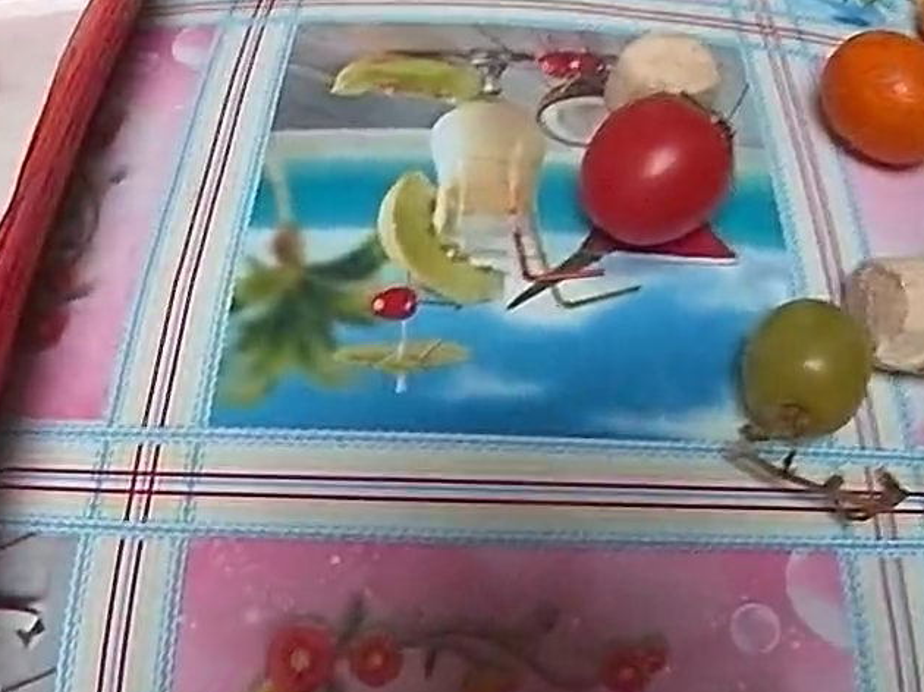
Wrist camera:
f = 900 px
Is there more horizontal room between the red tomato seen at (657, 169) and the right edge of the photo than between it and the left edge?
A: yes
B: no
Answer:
B
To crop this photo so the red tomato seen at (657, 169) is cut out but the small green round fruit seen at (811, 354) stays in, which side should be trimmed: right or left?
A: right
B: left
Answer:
B
